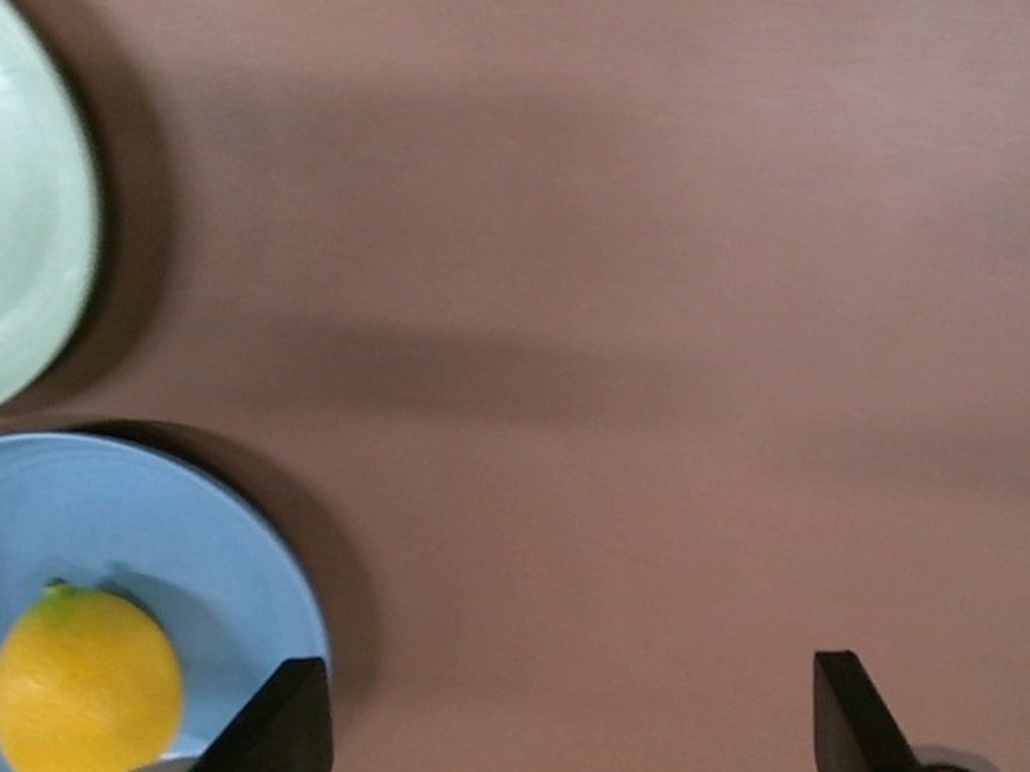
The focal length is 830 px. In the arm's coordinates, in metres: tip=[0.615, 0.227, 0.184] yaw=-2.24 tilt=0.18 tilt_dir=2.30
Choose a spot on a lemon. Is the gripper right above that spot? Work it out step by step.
Lemon: pixel (86, 681)
Spot straight below the gripper: (611, 378)
Gap right in the picture ~ -0.215 m
Gap up in the picture ~ -0.114 m
Picture right, in the arm's axes = (cos(yaw), sin(yaw)) = (cos(-2.24), sin(-2.24)) = (-0.620, -0.784)
Picture up, in the arm's axes = (-sin(yaw), cos(yaw)) = (0.784, -0.620)
Move = gap right * picture right + gap up * picture up = -0.215 * (-0.620, -0.784) + (-0.114) * (0.784, -0.620) = (0.044, 0.239) m
Target = tip + move = (0.615, 0.227) + (0.044, 0.239) = (0.659, 0.466) m
Distance to move = sqrt(0.044**2 + 0.239**2) = 0.243 m
Lined up (within 0.02 m)? 0.243 >= 0.02, so no
